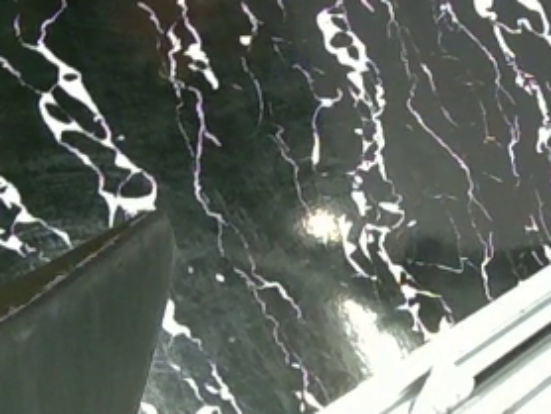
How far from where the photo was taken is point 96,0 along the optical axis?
405 mm

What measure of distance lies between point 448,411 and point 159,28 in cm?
26.3

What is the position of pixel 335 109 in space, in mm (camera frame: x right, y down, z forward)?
(35, -57, 449)

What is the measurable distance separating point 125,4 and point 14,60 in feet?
0.208

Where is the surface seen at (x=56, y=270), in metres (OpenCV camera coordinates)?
(-0.030, 0.008, 0.116)

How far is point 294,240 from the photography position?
419 mm

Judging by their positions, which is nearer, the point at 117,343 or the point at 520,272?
the point at 117,343

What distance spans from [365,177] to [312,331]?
0.310ft

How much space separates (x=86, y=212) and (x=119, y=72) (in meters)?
0.074

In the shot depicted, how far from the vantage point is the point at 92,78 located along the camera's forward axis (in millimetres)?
395

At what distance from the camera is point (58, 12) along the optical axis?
0.395 meters

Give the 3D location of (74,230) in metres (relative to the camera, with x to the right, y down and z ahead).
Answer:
(-0.090, 0.010, 0.375)

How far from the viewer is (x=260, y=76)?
0.433 meters

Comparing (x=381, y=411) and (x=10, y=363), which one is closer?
(x=10, y=363)

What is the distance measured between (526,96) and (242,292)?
0.251 meters

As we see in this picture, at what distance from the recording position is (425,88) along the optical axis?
48.0cm

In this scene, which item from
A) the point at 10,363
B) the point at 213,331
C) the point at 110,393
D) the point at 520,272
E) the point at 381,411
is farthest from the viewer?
the point at 520,272

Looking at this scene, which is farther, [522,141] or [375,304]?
[522,141]

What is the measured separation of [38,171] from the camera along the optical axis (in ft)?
1.231

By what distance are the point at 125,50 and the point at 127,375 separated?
0.296 meters

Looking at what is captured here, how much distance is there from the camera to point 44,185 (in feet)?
1.228

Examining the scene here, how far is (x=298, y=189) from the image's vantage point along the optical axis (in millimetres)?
427

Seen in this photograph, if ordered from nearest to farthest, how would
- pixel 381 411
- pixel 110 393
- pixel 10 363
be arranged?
1. pixel 10 363
2. pixel 110 393
3. pixel 381 411
